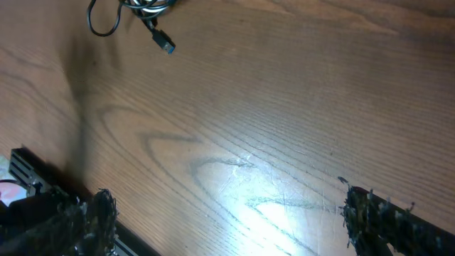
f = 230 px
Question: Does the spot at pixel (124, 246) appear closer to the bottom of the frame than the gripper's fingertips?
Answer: yes

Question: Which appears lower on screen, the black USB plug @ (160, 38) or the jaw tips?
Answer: the jaw tips

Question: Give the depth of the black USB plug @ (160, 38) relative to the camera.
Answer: 33.0 cm

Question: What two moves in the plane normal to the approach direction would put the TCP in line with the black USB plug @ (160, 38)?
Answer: 9.6 cm left, 5.0 cm up

